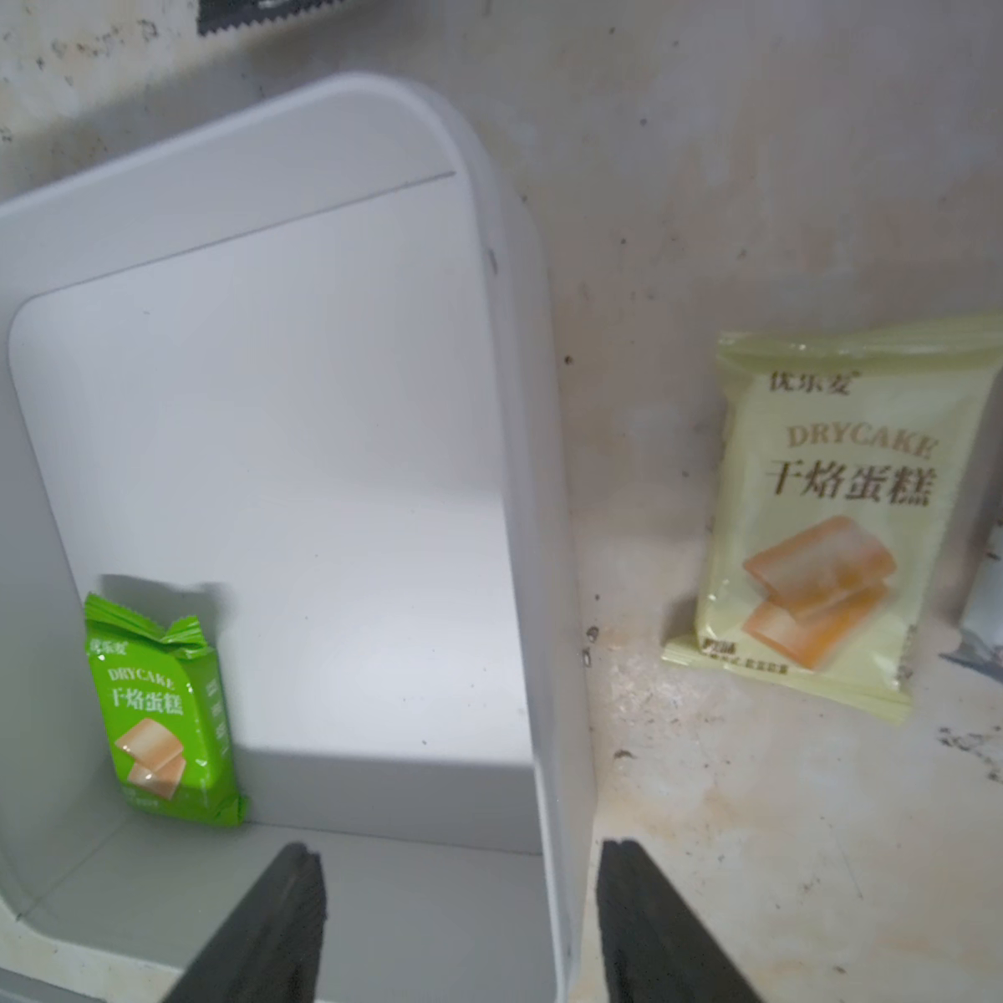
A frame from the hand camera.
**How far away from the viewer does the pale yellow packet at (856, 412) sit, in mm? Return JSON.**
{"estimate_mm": 114}

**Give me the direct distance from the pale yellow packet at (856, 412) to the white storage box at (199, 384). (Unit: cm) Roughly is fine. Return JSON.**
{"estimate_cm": 17}

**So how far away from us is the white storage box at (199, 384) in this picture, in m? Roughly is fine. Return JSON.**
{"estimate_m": 0.17}

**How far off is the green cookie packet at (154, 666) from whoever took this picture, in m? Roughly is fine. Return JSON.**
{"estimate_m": 0.19}

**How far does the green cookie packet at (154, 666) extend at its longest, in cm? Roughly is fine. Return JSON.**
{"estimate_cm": 7}

